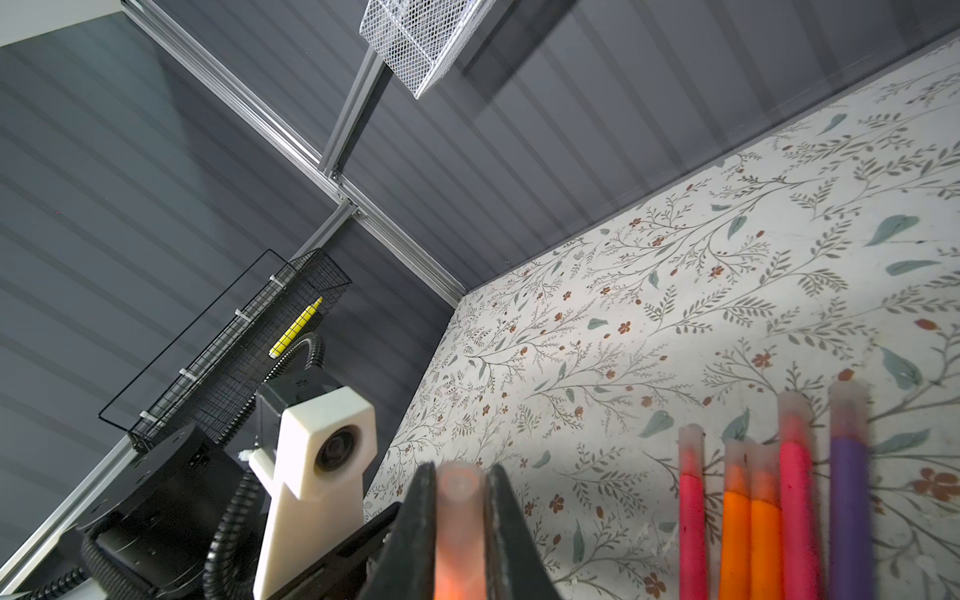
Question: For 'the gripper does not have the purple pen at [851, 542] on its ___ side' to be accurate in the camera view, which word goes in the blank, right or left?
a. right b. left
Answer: b

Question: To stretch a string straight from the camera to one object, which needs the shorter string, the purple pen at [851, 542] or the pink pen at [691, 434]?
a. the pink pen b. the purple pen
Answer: b

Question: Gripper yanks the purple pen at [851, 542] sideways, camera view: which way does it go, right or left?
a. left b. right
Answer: a

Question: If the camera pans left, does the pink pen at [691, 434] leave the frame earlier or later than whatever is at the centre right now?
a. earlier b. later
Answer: a

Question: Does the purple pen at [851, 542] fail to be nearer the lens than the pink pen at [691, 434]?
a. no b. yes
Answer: a

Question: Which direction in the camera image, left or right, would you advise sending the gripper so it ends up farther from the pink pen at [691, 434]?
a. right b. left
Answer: b

